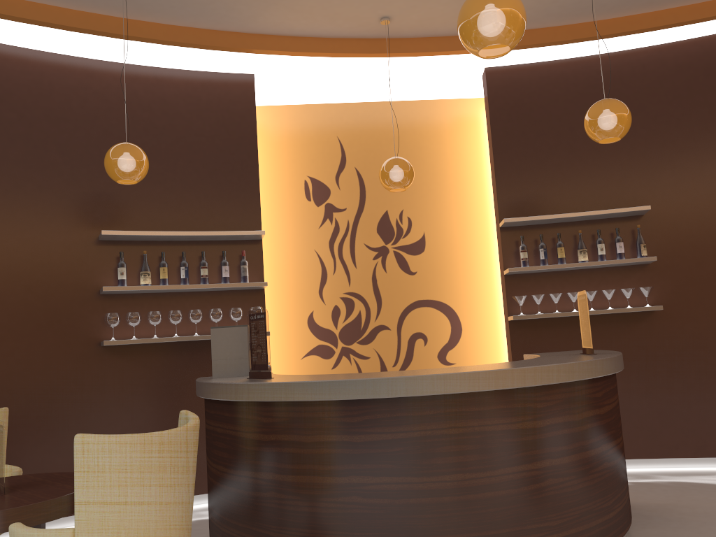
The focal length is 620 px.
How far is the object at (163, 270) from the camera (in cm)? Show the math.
Opposite edges: (163, 251), (164, 285)
Actual span ≈ 28.3 cm
Apparent span = √((164 − 163)² + (285 − 251)²) = 34 px
Depth = focal length × actual span / apparent span = 620 × 28.3 / 34 = 516.1 cm
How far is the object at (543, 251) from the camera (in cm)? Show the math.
Opposite edges: (541, 234), (544, 265)
Actual span ≈ 28.2 cm
Apparent span = √((544 − 541)² + (265 − 234)²) = 31 px
Depth = focal length × actual span / apparent span = 620 × 28.2 / 31 = 564.0 cm
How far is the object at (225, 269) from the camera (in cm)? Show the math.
Opposite edges: (224, 250), (225, 283)
Actual span ≈ 28.0 cm
Apparent span = √((225 − 224)² + (283 − 250)²) = 33 px
Depth = focal length × actual span / apparent span = 620 × 28.0 / 33 = 526.1 cm
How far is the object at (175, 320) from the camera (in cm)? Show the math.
Opposite edges: (175, 310), (176, 337)
Actual span ≈ 22.3 cm
Apparent span = √((176 − 175)² + (337 − 310)²) = 27 px
Depth = focal length × actual span / apparent span = 620 × 22.3 / 27 = 512.1 cm
